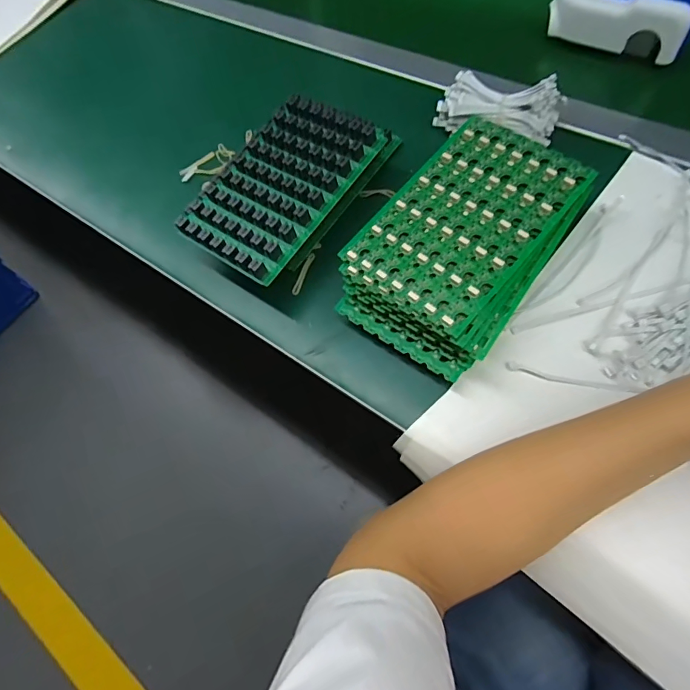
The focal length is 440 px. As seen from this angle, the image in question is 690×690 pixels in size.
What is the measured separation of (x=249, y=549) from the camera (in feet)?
3.522

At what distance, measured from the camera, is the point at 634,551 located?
0.303 meters

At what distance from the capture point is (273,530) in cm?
107.6

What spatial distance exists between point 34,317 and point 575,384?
5.169ft

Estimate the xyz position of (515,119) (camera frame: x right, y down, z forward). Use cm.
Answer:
(16.6, -21.9, 42.6)

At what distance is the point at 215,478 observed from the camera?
1.143 m

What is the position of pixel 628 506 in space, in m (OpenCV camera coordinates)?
(0.203, 0.116, 0.315)

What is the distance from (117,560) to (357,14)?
4.762 ft

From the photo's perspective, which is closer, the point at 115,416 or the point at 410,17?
the point at 410,17

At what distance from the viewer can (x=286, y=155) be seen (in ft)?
1.389

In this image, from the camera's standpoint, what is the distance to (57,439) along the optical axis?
1.230 m

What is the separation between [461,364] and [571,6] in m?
0.423

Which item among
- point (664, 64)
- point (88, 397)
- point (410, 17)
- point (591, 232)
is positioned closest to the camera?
point (591, 232)

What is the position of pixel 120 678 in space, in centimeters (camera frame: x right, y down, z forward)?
(-48.7, 72.5, 95.3)

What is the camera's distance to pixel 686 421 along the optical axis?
0.855 feet

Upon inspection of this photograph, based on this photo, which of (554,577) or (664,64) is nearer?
(554,577)

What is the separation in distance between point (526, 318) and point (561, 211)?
3.51 inches

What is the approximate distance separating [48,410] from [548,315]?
1.379m

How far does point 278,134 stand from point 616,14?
365 millimetres

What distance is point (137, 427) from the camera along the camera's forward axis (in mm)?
1219

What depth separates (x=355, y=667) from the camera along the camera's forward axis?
213 mm

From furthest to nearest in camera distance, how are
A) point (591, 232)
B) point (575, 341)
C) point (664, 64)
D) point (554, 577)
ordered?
point (664, 64), point (591, 232), point (575, 341), point (554, 577)

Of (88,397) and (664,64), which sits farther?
(88,397)
